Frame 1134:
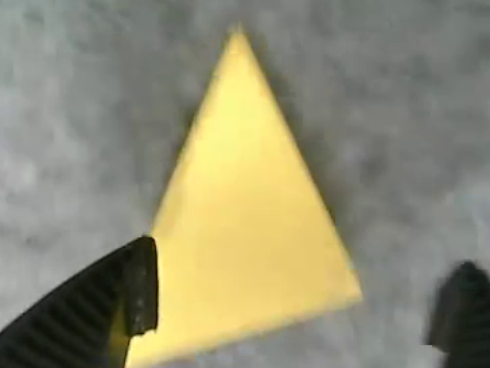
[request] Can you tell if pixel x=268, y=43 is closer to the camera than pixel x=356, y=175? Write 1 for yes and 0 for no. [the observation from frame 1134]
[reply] 1
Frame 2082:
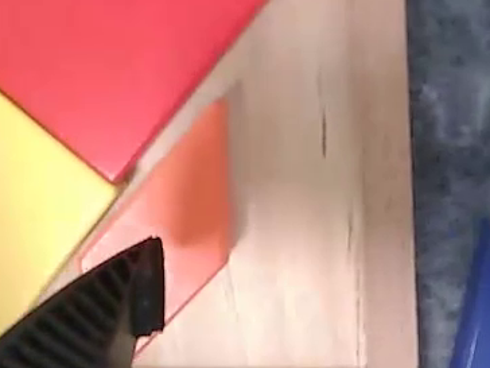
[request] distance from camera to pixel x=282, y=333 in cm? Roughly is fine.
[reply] 15
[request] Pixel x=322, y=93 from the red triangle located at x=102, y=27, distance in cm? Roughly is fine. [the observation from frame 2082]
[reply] 5
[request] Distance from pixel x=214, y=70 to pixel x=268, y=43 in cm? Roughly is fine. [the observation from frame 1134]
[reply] 1
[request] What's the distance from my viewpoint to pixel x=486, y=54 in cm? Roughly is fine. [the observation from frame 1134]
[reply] 12
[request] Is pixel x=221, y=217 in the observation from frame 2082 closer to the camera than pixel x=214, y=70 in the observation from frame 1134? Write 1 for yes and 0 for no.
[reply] 0
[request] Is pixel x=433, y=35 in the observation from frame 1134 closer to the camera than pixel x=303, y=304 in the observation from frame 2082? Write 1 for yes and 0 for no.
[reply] 1
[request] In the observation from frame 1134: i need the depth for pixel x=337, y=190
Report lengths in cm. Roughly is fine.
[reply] 14
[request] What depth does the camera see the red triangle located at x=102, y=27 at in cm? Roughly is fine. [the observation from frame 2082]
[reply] 13
